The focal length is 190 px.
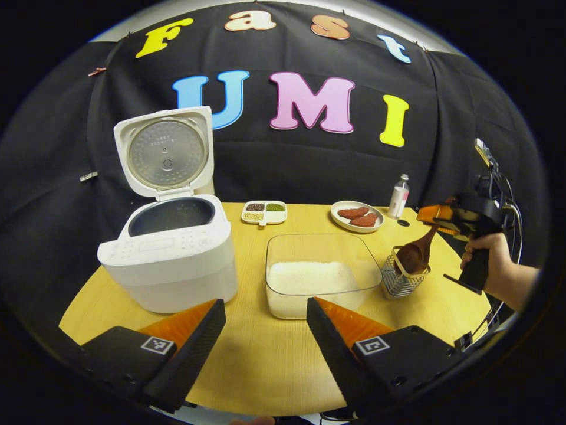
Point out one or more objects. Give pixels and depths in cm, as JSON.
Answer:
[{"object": "round light-wood table", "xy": [262, 354], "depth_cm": 22.9}]

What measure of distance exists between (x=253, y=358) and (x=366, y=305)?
25.0 cm

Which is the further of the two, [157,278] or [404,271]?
[404,271]

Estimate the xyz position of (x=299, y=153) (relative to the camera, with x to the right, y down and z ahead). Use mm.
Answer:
(73, -273, 741)

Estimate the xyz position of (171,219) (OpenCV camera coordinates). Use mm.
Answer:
(-293, 19, 436)

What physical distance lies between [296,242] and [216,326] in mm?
294

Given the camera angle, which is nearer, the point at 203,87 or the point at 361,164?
the point at 203,87

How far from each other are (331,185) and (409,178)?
1.511 feet

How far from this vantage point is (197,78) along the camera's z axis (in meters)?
0.535

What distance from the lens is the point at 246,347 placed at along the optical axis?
239 millimetres

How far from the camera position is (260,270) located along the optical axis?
16.88 inches

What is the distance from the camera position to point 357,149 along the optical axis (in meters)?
0.739

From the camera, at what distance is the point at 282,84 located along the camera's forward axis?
587 millimetres

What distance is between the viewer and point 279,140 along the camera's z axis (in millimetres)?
709

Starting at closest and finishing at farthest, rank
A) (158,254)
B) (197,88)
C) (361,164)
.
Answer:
(158,254) → (197,88) → (361,164)

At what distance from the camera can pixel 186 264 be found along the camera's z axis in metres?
0.215

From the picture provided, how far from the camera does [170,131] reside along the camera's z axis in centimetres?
34.2

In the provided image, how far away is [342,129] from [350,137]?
0.052m
